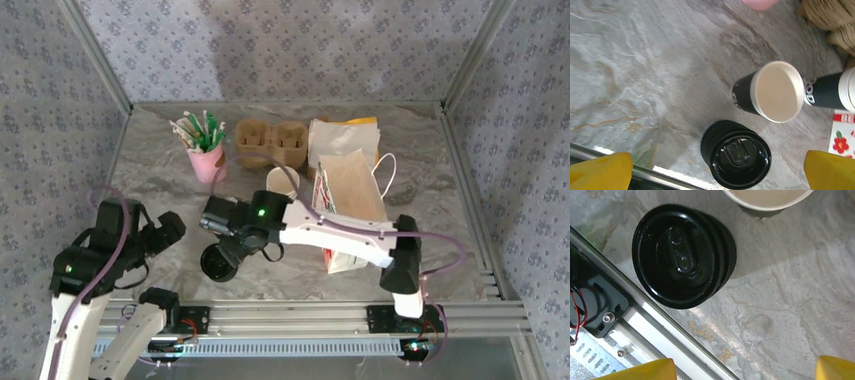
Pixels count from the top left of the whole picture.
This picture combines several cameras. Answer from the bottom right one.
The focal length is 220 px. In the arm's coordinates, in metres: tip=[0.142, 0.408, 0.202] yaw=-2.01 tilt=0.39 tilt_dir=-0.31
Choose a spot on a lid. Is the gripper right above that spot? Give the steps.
Lid: at (683, 255)
Going straight down, the gripper lands at: (752, 306)
Error right in the picture: about -0.063 m
Error up in the picture: about 0.059 m
Picture right, in the arm's axes = (cos(yaw), sin(yaw)) = (cos(-2.01), sin(-2.01)) = (-0.425, -0.905)
Picture up, in the arm's axes = (-sin(yaw), cos(yaw)) = (0.905, -0.425)
Move = error right * picture right + error up * picture up = -0.063 * (-0.425, -0.905) + 0.059 * (0.905, -0.425) = (0.080, 0.032) m
Target = tip + move = (0.142, 0.408) + (0.080, 0.032) = (0.222, 0.440) m
Length of the move = sqrt(0.080^2 + 0.032^2) = 0.086 m
Lined up (within 0.02 m)? 0.086 >= 0.02, so no
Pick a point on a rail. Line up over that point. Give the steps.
Rail: at (689, 347)
Going straight down, the gripper lands at: (752, 306)
Error right in the picture: about -0.085 m
Error up in the picture: about -0.055 m
Picture right, in the arm's axes = (cos(yaw), sin(yaw)) = (cos(-2.01), sin(-2.01)) = (-0.425, -0.905)
Picture up, in the arm's axes = (-sin(yaw), cos(yaw)) = (0.905, -0.425)
Move = error right * picture right + error up * picture up = -0.085 * (-0.425, -0.905) + (-0.055) * (0.905, -0.425) = (-0.014, 0.100) m
Target = tip + move = (0.142, 0.408) + (-0.014, 0.100) = (0.128, 0.508) m
Length of the move = sqrt((-0.014)^2 + 0.100^2) = 0.101 m
Already lined up (within 0.02 m)? 0.101 >= 0.02, so no
